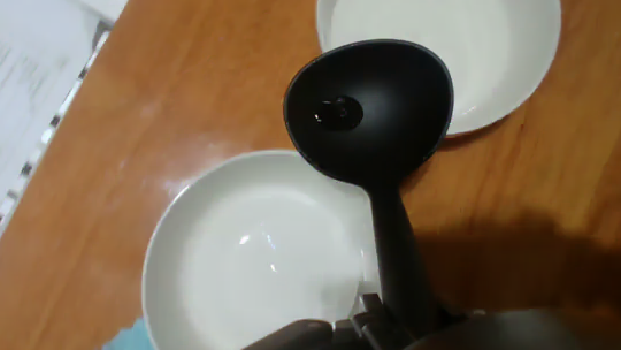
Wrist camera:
Input: The spot at (335, 4) — depth in mm? Tell me briefly.
Output: 443 mm, roughly.
Input: How far does the spot at (284, 309) lie from the point of view of this shot in mm? Tell me briefly.
Output: Depth: 416 mm.
Input: How far back from the lens is the spot at (160, 67) in mm? Answer in a sentence.
Output: It's about 448 mm away.
